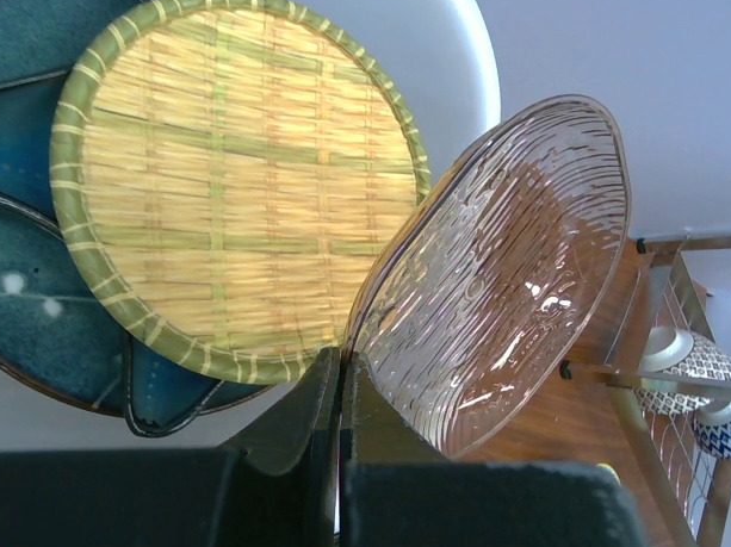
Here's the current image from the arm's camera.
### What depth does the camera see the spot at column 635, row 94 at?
about 38.6 centimeters

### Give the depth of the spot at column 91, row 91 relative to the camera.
about 17.5 centimeters

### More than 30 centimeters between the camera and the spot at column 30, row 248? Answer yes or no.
no

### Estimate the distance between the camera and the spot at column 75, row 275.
about 20.5 centimeters

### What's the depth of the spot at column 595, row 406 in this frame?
about 60.2 centimeters

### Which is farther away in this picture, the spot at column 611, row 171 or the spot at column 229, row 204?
the spot at column 229, row 204

